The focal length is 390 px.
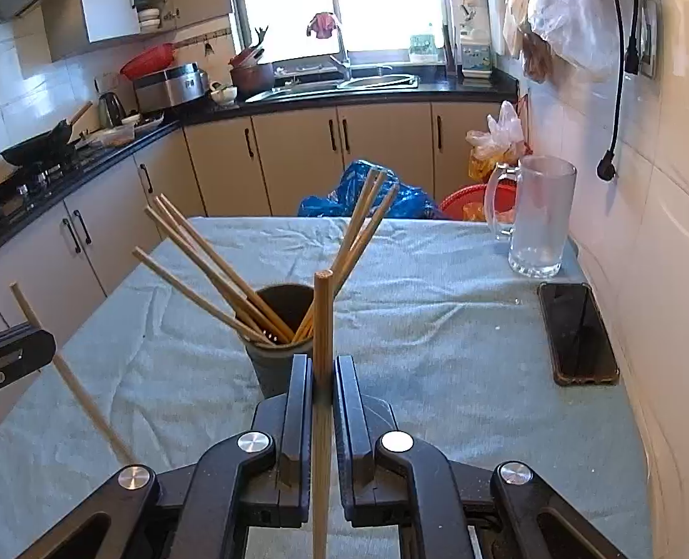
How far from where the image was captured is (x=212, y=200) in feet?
5.749

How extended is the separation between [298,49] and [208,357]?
6.380 feet

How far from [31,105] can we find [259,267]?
156.7 centimetres

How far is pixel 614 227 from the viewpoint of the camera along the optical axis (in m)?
0.575

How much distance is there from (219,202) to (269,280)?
1372 mm

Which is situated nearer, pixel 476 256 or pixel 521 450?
pixel 521 450

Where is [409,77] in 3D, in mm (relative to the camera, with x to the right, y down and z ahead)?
(304, -898, 1536)

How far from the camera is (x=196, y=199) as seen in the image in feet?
5.661

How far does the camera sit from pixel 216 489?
0.063 metres

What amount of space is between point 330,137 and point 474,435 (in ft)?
4.474

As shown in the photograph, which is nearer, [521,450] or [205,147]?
[521,450]

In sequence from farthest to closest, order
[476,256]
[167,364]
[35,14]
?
[35,14], [476,256], [167,364]

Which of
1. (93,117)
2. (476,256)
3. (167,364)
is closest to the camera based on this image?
(167,364)

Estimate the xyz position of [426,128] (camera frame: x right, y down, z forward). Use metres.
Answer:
(0.322, -0.575, 1.370)

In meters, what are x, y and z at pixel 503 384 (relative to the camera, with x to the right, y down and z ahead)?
(0.162, 0.106, 0.355)

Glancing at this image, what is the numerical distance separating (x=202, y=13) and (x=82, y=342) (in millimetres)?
2014

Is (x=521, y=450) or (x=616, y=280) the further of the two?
(x=616, y=280)

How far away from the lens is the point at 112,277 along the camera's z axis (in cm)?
121.3

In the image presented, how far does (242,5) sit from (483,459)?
226.5 centimetres

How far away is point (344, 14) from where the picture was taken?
1.661 m

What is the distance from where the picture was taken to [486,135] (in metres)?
1.172

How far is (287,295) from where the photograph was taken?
35.2cm

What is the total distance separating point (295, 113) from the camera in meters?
1.431
